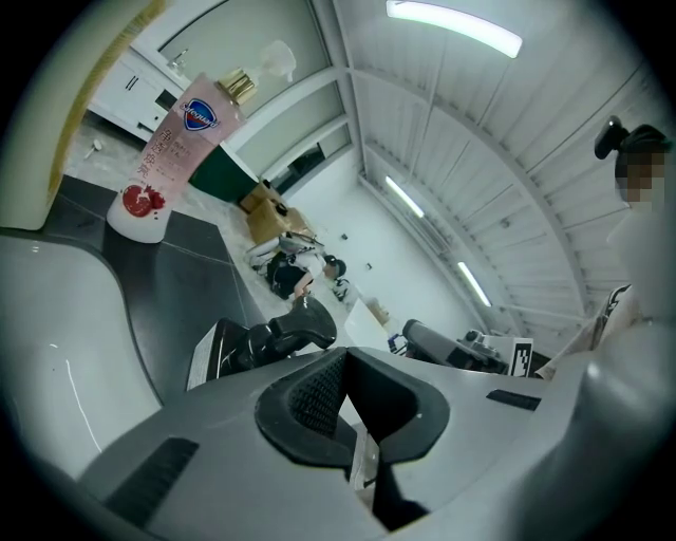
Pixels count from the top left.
nearer the camera, the point at column 352, row 286 or the point at column 274, row 157: the point at column 274, row 157
the point at column 420, row 276 depth: 4.15 m
the point at column 326, row 229 camera distance: 4.72 m
the point at column 320, row 161-the point at column 385, row 133 closer to camera: the point at column 385, row 133
the point at column 490, row 277 z-depth: 2.42 m
